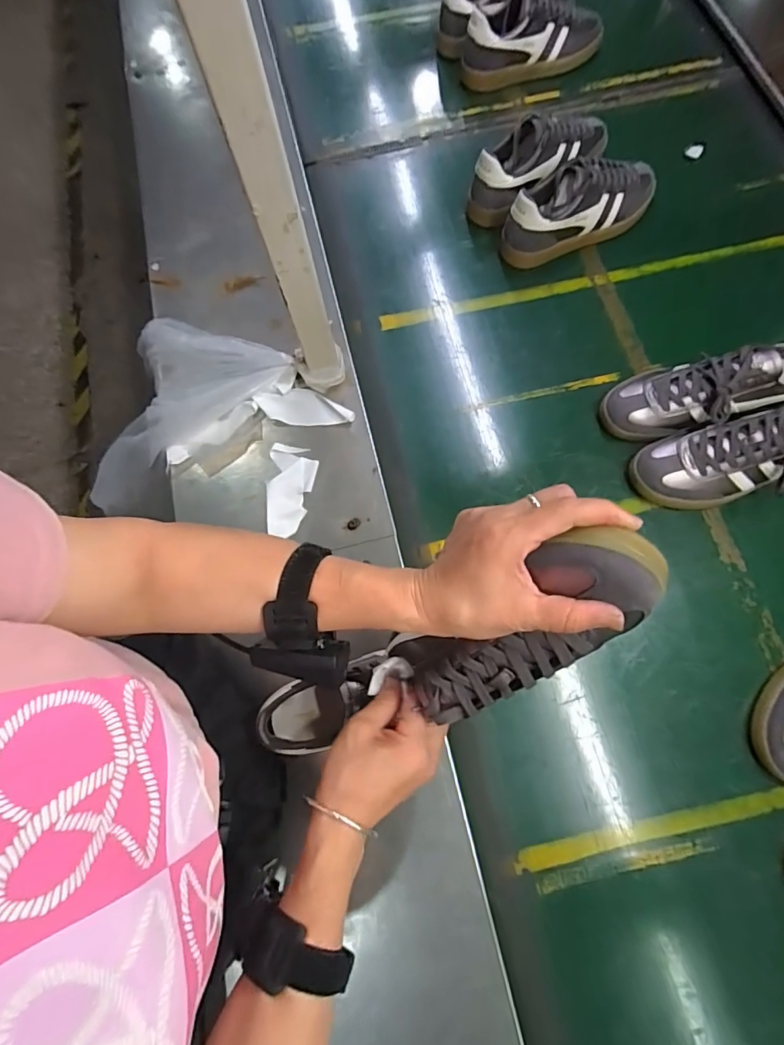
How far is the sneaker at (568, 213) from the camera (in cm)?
72.2
